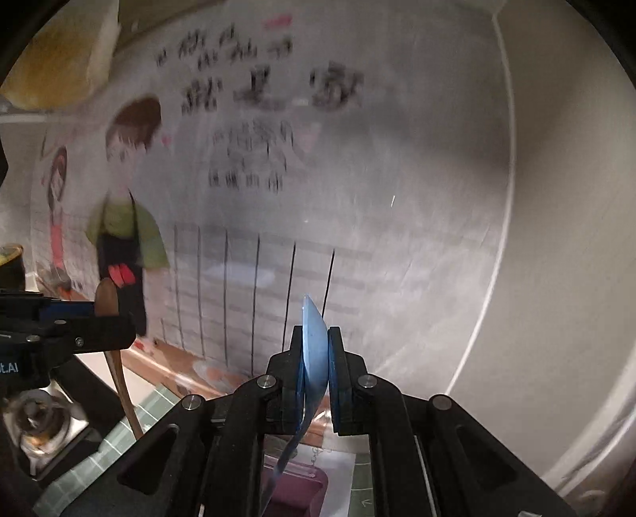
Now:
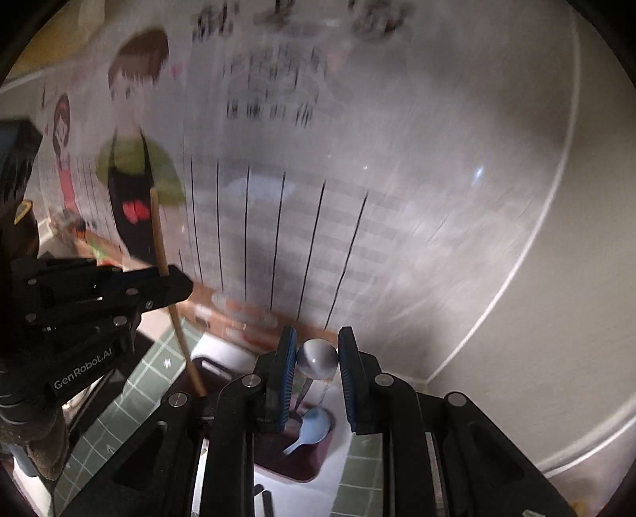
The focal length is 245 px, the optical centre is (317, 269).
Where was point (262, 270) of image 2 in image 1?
[242, 334]
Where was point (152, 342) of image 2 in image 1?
[132, 407]
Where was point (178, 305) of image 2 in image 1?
[159, 374]
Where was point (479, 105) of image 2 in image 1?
[425, 152]
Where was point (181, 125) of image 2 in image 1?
[167, 192]
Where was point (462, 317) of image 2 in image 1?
[446, 357]
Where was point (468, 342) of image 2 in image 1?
[457, 382]
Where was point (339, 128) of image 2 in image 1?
[306, 191]
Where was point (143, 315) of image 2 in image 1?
[124, 382]
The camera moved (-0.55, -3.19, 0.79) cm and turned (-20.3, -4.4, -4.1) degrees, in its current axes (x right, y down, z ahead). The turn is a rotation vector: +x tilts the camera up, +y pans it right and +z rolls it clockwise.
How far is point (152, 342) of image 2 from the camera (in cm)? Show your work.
In image 1: (132, 407)
Lens distortion: too large to triangulate
Depth: about 36.0 cm
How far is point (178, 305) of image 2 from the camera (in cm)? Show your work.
In image 1: (159, 374)
Lens distortion: too large to triangulate
Depth: about 39.4 cm
